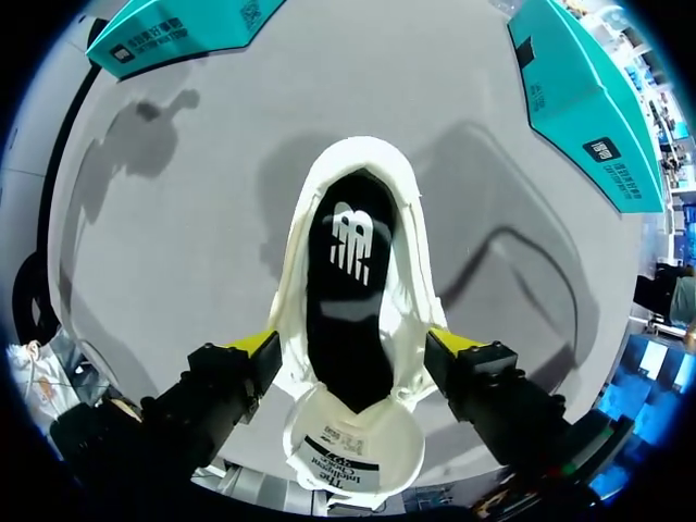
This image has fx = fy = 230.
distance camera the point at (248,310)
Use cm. 21.0 cm
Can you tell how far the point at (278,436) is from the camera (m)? 0.218 m
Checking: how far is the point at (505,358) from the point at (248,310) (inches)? 8.5 in
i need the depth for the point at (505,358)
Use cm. 6.2 cm
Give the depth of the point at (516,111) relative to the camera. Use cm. 20.8 cm
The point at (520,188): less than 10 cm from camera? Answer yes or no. No
